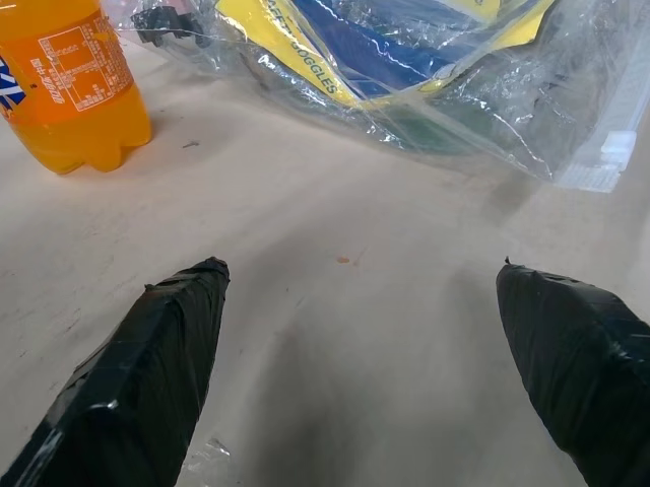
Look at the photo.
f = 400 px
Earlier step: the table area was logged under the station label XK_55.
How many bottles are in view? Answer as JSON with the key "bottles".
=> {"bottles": 1}
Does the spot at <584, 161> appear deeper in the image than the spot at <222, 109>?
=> No
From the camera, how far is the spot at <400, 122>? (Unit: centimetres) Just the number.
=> 18.6
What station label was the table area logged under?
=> XK_55
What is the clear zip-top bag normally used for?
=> Storing and carrying small items
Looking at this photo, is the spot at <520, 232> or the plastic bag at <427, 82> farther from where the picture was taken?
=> plastic bag at <427, 82>
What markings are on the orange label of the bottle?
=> It has white printed text and a white-outlined box of small print, with part of a blue and white design at the left edge.
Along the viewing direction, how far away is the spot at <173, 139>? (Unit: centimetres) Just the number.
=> 20.7
